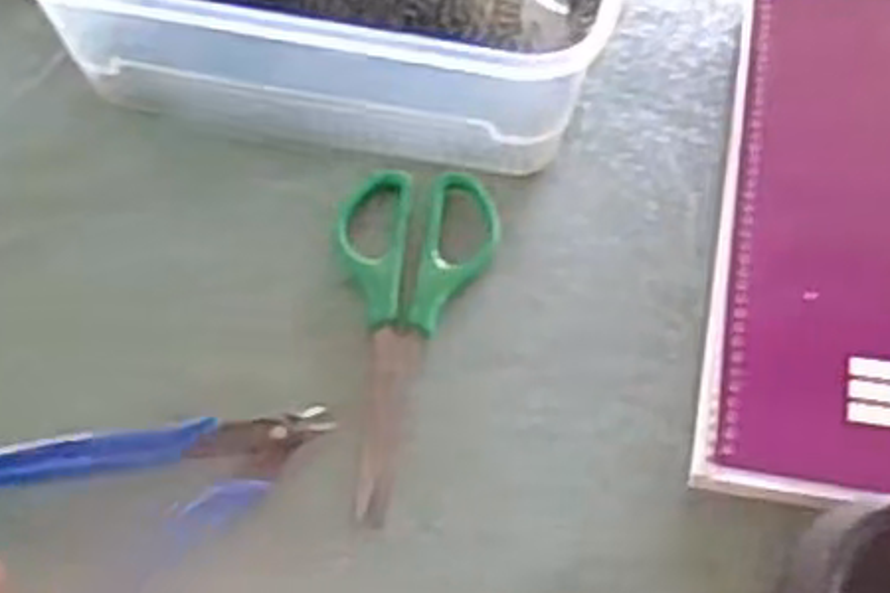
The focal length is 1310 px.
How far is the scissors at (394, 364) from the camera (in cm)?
46.6
